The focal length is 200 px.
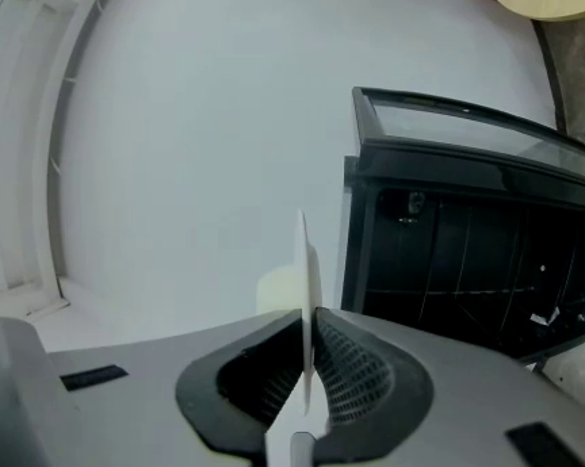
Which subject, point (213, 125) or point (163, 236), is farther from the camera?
point (163, 236)

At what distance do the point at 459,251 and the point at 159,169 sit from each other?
114.2cm

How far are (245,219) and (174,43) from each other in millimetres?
885

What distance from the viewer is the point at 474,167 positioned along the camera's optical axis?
184mm

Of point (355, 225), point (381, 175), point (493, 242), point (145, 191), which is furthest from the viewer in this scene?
point (145, 191)

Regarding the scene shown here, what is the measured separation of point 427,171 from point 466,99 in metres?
0.686

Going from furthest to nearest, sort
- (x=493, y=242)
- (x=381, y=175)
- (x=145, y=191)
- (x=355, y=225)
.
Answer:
1. (x=145, y=191)
2. (x=493, y=242)
3. (x=355, y=225)
4. (x=381, y=175)

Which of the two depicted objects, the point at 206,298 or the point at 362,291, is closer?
the point at 362,291

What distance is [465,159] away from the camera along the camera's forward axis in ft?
0.602

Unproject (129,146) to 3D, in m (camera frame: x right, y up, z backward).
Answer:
(-0.753, 0.370, -0.747)

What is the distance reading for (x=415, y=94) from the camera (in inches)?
15.93

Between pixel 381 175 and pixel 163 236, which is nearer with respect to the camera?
pixel 381 175

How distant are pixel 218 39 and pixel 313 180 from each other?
72.1 centimetres

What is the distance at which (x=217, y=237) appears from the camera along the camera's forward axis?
0.745 m

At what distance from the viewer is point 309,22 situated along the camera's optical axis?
53.4 cm

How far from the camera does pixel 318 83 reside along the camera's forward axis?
1.918 ft

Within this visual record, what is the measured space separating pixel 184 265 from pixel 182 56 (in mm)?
899

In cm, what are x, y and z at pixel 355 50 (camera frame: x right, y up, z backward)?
(21.9, 64.7, -53.6)

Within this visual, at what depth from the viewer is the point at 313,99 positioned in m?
0.600

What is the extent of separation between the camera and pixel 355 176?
0.235 m

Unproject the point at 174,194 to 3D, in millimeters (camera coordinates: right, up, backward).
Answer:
(-473, 146, -745)

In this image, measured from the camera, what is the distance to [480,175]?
0.617 feet

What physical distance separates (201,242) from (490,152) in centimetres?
84.6
